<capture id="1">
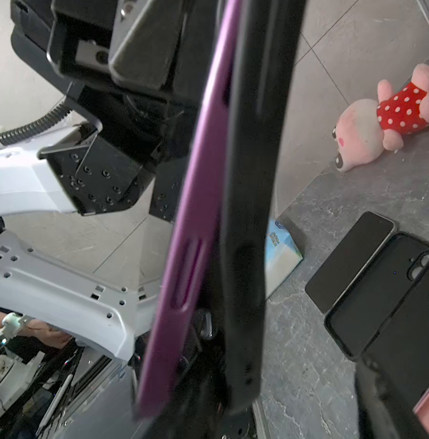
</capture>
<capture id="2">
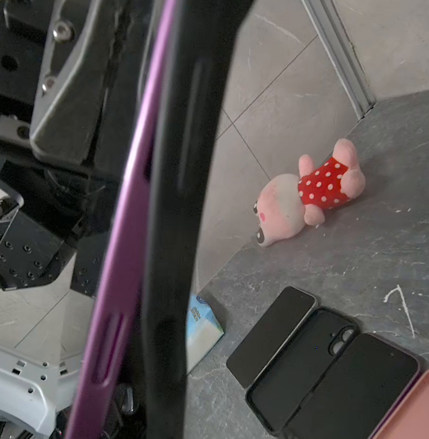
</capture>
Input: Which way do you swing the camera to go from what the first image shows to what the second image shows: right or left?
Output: right
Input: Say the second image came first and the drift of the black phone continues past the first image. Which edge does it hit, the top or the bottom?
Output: the top
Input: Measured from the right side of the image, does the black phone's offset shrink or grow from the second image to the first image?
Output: shrink
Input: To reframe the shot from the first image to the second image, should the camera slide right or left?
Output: right
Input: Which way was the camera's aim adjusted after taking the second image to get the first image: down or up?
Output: down
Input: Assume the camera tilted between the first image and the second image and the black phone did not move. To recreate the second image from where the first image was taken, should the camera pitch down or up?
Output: up
